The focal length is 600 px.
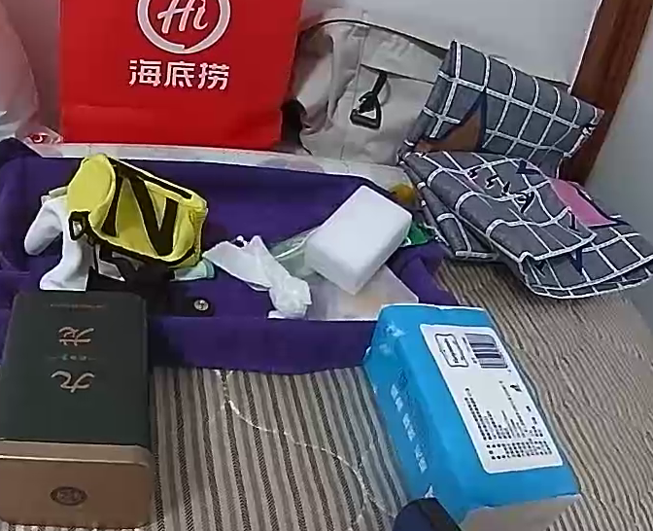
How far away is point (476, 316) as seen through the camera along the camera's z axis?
41.5 cm

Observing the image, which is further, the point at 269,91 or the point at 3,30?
the point at 269,91

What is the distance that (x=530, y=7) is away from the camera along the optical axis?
2.434 ft

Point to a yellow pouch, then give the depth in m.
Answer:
[137, 219], 0.413 m

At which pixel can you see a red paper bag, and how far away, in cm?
(180, 20), 51.2 cm

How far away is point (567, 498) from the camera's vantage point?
314 millimetres

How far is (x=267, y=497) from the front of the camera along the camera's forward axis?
0.321m

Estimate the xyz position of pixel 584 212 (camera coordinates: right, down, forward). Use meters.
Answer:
(0.301, -0.066, 0.644)

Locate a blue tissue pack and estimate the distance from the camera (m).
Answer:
[466,417], 0.333 m

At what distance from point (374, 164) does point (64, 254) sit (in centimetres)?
33.9

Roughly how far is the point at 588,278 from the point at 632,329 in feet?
0.305

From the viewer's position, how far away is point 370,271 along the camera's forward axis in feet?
1.501

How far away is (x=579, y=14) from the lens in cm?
76.7

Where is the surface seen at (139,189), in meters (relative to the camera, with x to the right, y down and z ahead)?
(-0.133, -0.057, 0.416)

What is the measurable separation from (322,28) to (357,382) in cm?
37.7

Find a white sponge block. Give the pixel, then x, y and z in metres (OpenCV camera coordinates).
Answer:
(361, 243), at (0.027, -0.017, 0.452)

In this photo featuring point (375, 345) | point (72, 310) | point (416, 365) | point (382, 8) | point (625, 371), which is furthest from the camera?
point (382, 8)

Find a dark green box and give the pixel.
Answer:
[70, 408]

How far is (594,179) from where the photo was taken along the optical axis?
864mm

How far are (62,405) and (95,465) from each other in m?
0.036

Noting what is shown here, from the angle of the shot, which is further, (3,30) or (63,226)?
(3,30)

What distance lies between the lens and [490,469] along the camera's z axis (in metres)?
0.307
